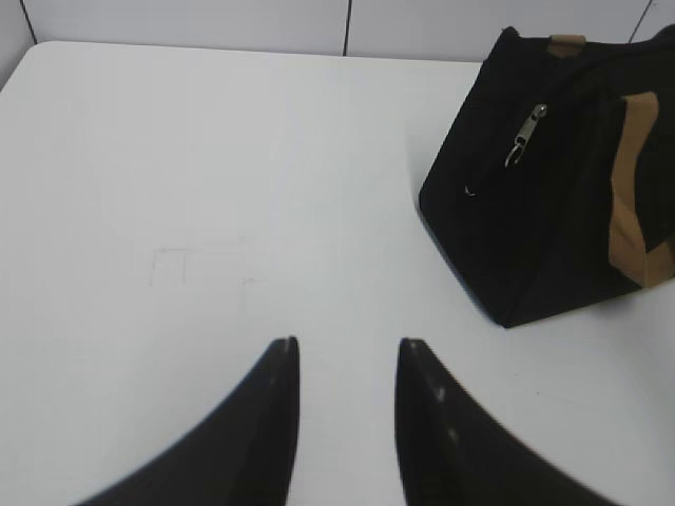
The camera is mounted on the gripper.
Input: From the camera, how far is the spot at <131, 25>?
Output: Around 687 mm.
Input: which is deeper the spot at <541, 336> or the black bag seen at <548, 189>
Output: I'd go with the spot at <541, 336>.
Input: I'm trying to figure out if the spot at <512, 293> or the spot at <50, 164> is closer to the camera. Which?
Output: The spot at <512, 293> is closer.
